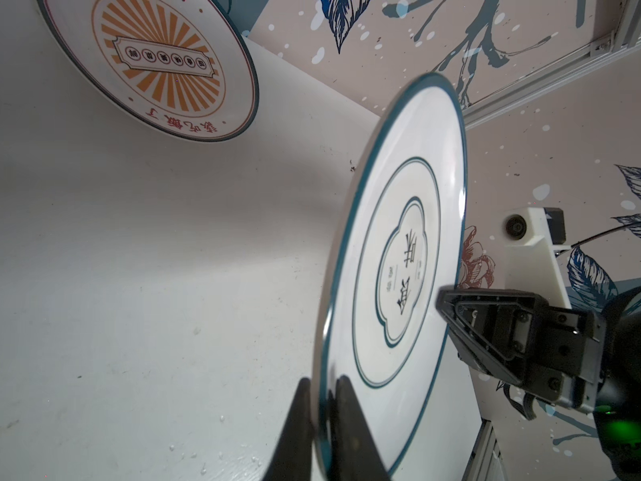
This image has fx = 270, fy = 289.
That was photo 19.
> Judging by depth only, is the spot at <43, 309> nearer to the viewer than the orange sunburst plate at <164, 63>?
yes
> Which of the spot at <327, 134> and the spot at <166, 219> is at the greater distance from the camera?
the spot at <327, 134>
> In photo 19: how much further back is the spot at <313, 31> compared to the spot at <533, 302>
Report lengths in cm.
roughly 17.7 centimeters
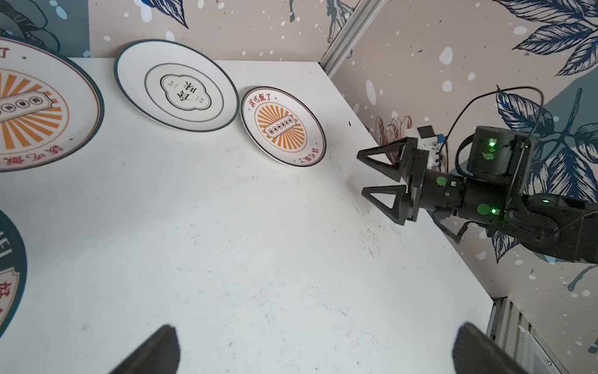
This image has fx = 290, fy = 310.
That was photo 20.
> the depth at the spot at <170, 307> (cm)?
roughly 31.6 centimeters
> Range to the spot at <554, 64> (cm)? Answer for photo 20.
roughly 49.2 centimeters
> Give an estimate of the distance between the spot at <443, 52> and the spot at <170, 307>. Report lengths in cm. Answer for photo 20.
roughly 67.8 centimeters
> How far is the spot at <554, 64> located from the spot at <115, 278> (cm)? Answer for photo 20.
roughly 74.2 centimeters
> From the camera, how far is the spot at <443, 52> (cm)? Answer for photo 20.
roughly 61.5 centimeters
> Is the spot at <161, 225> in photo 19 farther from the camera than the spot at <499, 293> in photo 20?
no
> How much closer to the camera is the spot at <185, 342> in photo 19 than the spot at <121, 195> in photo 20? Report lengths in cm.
12.8 centimeters
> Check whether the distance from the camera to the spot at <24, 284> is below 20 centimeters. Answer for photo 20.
no
